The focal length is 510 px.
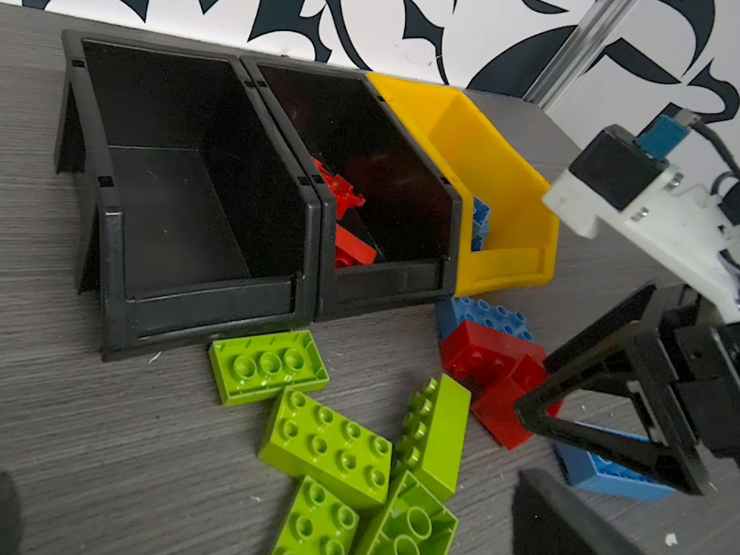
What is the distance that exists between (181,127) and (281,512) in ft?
0.83

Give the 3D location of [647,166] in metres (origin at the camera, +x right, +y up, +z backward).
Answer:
(0.122, 0.050, -0.263)

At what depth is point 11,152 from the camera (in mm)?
289

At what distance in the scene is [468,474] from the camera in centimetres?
33.8

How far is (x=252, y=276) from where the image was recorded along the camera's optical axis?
12.89 inches

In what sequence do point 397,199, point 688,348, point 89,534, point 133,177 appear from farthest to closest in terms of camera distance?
point 397,199 → point 133,177 → point 688,348 → point 89,534

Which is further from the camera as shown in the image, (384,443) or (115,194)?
(384,443)

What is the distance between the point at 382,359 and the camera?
0.36 m

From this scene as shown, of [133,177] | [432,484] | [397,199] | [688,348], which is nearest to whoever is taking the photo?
[688,348]

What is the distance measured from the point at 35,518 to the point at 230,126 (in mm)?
243

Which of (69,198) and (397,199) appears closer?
(69,198)

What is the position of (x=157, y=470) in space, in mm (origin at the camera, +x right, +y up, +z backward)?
(-101, -85, -236)

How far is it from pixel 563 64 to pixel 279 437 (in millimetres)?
770

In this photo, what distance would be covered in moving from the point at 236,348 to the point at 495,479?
17.5 centimetres

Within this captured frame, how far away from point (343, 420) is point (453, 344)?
11.7cm

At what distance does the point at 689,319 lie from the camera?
0.27 meters

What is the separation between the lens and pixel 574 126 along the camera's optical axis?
853mm

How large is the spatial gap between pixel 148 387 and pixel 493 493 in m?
0.21

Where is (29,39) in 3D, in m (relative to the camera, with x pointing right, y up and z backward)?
(-0.288, 0.189, -0.364)

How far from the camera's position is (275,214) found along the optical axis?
0.30 metres

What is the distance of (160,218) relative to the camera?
32.0cm

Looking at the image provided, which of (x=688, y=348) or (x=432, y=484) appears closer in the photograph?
(x=688, y=348)

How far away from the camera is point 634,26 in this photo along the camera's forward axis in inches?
30.85
